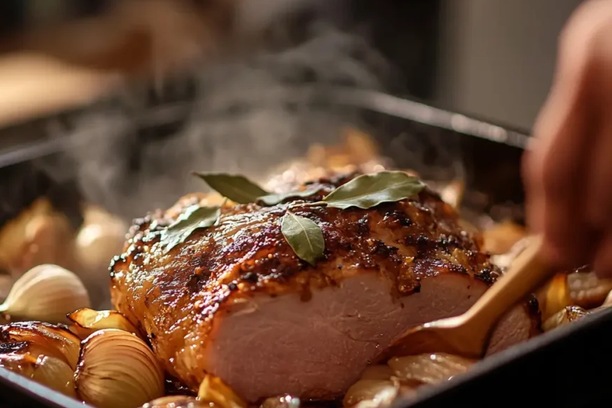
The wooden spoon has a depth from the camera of 54.0 cm.
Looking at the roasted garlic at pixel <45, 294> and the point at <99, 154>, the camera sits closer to the roasted garlic at pixel <45, 294>.
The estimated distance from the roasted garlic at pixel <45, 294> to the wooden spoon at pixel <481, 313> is 20.8 cm.
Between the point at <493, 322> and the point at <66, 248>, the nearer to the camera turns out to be the point at <493, 322>.
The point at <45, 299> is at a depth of 62.2 cm.
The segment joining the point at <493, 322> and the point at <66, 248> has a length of 26.2 cm.
